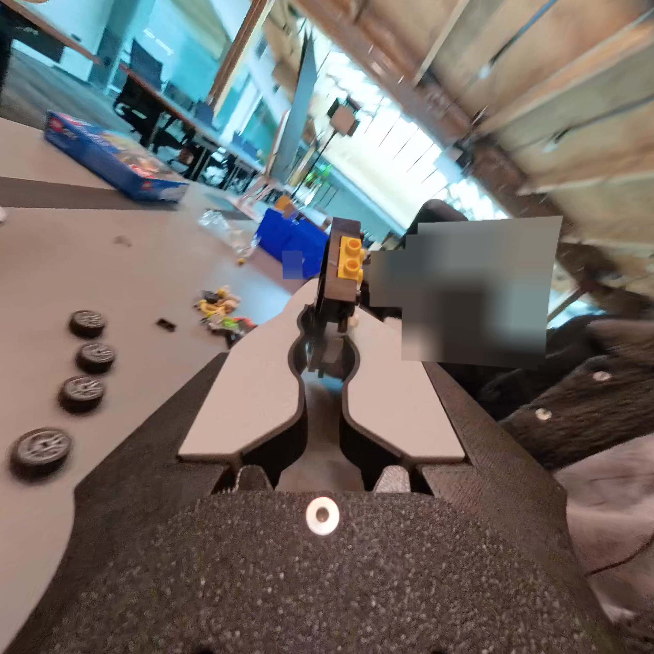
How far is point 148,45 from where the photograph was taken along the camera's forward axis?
4607 mm

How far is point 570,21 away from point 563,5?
144mm

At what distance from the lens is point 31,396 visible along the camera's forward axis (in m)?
0.148

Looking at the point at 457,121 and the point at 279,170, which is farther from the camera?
the point at 457,121

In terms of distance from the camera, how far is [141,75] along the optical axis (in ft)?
8.939

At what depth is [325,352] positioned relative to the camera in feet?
0.385

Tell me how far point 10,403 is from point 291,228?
0.695 meters

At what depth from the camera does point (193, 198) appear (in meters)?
0.732

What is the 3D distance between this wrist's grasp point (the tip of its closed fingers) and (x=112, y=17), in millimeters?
7189

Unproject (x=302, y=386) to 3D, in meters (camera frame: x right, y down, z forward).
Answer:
(-0.007, 0.018, 0.082)

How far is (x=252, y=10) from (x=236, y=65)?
698 millimetres

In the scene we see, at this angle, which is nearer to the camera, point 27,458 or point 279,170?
point 27,458

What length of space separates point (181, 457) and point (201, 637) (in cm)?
3.2

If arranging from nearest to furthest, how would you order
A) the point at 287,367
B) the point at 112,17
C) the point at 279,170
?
the point at 287,367 < the point at 279,170 < the point at 112,17

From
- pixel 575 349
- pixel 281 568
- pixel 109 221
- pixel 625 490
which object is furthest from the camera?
pixel 109 221

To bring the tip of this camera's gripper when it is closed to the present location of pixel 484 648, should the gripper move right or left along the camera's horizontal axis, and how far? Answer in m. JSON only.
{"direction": "right", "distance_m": 0.022}

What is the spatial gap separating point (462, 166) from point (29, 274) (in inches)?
199.74

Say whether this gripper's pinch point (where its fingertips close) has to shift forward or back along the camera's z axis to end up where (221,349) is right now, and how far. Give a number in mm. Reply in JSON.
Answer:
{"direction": "forward", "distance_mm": 144}

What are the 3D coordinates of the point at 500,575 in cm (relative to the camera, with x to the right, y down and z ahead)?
(2.7, 3.9, 4.3)

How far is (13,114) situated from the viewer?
6.745ft

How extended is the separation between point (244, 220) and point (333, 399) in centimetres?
81.0

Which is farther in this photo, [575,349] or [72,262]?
[575,349]

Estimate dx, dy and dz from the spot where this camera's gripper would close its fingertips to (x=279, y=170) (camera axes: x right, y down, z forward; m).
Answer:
(-0.185, -0.607, 0.940)

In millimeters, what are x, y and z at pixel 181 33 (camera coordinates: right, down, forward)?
(-2524, -5098, 4767)

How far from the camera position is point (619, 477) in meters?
0.239

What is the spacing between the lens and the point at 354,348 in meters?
0.097

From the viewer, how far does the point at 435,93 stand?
170.49 inches
